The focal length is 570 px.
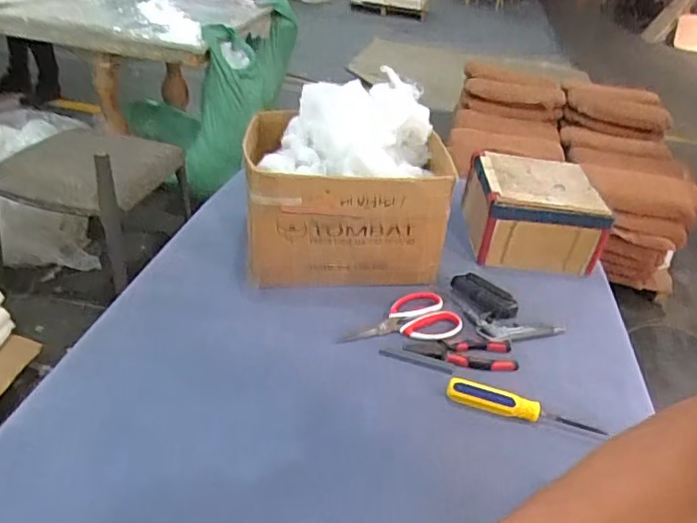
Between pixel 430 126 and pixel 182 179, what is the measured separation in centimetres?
163.2

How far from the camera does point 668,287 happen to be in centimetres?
222.1

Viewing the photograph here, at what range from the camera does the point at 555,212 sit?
0.943 m

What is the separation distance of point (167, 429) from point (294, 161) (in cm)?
41.4

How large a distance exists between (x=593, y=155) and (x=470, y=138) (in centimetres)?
47.6

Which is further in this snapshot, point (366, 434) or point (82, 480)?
point (366, 434)

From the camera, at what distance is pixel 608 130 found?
228.1 centimetres

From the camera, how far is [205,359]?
754 mm

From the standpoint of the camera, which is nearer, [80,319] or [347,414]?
[347,414]

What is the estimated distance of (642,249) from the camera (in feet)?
6.612

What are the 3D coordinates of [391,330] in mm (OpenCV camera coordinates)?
(62, 100, 826)

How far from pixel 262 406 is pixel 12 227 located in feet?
6.285

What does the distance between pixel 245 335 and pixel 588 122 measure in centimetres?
196.8

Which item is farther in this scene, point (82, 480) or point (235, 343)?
point (235, 343)

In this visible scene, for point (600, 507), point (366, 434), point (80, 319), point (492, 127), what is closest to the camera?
point (600, 507)

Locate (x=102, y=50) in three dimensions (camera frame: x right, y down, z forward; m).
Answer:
(-1.028, -0.881, 2.414)

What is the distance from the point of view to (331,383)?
2.412 feet

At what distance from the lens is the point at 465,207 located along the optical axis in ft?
3.539

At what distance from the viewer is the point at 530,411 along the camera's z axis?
0.703 metres

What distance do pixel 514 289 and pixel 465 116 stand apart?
1732 millimetres

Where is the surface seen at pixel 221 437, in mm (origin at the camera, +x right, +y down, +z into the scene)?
(-143, 199, 650)

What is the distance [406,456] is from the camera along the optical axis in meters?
0.654

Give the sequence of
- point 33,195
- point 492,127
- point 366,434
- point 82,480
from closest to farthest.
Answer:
1. point 82,480
2. point 366,434
3. point 33,195
4. point 492,127
